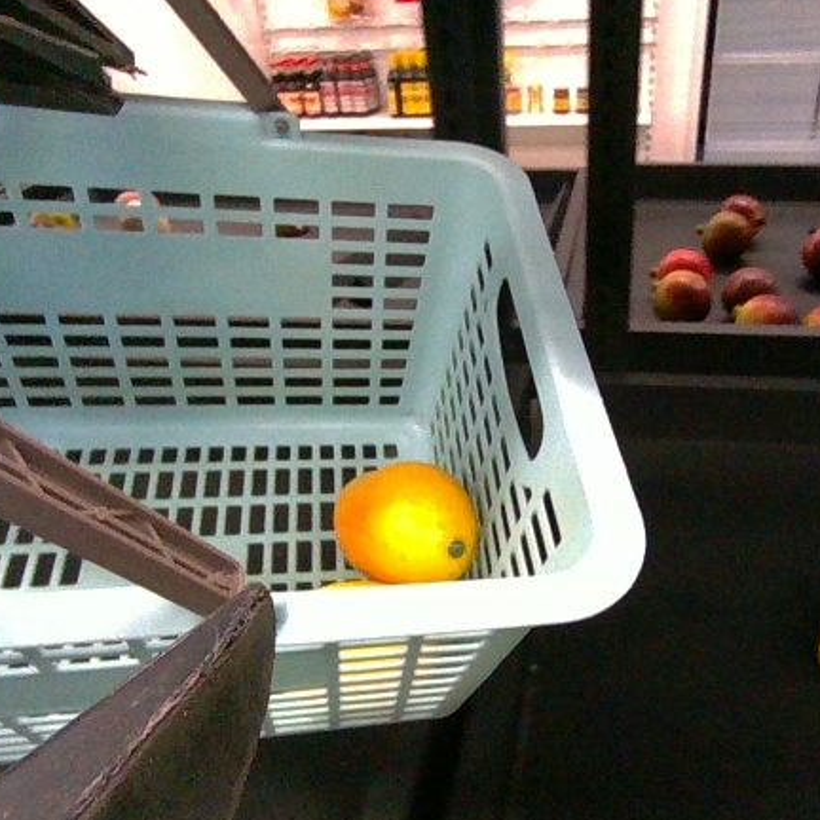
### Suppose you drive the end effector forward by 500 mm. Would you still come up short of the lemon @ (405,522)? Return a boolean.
false

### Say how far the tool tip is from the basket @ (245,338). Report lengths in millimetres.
411 mm

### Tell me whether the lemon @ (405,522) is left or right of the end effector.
left

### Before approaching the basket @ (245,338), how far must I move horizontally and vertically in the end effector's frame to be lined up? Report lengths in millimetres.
178 mm left / 104 mm down

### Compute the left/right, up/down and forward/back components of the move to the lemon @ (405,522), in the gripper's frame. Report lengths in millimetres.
67 mm left / 151 mm down / 231 mm forward

